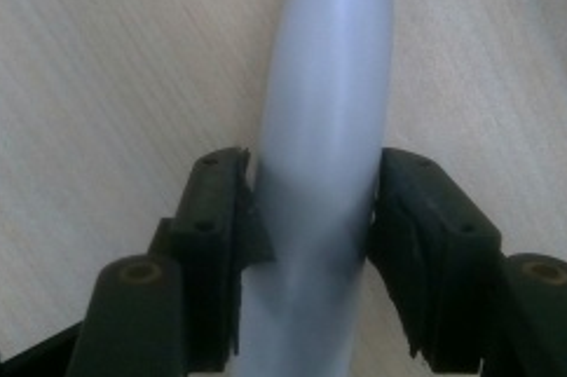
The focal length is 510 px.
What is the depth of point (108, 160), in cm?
12.0
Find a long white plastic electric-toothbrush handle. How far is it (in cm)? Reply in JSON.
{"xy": [329, 78], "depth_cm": 8.5}
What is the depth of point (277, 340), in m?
0.09
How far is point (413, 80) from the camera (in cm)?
11.5
